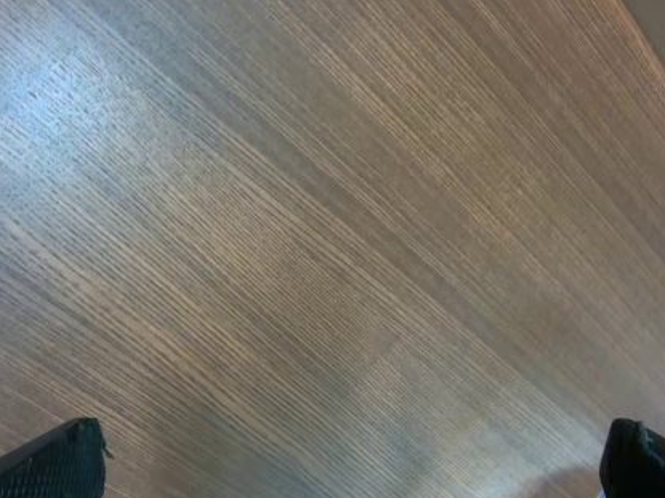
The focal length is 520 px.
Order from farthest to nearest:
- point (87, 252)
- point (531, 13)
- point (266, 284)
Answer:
point (531, 13)
point (266, 284)
point (87, 252)

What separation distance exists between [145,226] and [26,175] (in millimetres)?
58

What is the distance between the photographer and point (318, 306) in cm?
29.9

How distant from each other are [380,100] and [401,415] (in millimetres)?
191

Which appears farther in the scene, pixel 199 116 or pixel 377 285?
pixel 377 285

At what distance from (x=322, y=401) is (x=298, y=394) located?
1.5 cm

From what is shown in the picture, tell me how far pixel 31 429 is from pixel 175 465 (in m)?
0.072

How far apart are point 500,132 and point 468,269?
0.090 metres

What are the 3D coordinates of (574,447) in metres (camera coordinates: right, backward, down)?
(0.172, -0.357, 0.141)

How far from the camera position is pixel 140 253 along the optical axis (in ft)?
0.888

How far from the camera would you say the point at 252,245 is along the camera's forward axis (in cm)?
28.7

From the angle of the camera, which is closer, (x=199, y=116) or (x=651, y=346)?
(x=199, y=116)

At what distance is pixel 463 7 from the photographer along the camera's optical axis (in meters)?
0.318

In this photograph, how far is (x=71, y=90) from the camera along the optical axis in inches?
10.19

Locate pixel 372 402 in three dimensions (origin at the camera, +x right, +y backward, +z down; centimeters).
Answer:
(2.4, -31.0, 9.3)

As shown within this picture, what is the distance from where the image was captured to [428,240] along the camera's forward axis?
12.48 inches

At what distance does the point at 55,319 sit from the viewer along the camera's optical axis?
0.260 metres

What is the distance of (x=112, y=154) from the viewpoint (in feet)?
0.870

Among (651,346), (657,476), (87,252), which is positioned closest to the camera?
(657,476)

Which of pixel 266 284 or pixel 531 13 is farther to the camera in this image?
pixel 531 13

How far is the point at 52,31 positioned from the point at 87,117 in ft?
0.139

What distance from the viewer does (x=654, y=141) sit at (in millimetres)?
366

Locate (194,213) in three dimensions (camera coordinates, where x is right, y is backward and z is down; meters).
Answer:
(-0.072, -0.277, -0.018)
